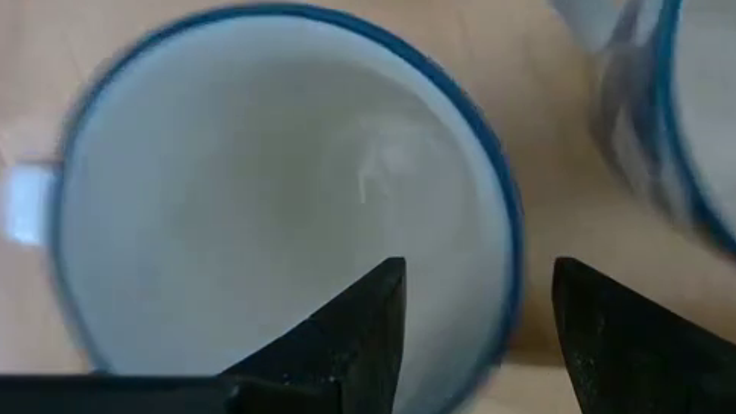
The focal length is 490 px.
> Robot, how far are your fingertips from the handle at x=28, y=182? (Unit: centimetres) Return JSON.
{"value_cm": 21.3}
